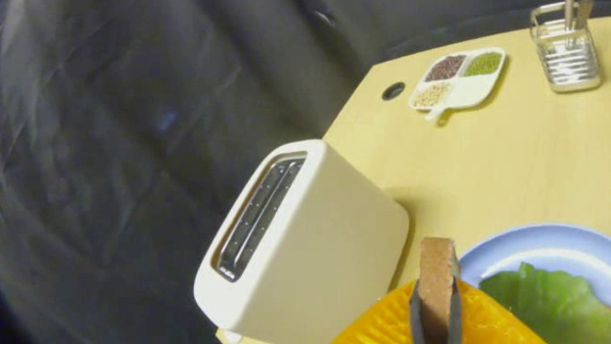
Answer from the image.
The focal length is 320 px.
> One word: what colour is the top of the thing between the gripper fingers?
Brown
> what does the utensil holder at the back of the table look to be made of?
It looks like it's made of shiny metal.
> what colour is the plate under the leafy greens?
Light blue
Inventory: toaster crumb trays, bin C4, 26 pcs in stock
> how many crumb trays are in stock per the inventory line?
26 pcs
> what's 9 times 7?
63
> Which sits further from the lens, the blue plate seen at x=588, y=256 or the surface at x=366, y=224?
The surface at x=366, y=224
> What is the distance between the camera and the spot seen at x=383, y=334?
0.095 m
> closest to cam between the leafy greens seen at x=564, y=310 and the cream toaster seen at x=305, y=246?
The leafy greens
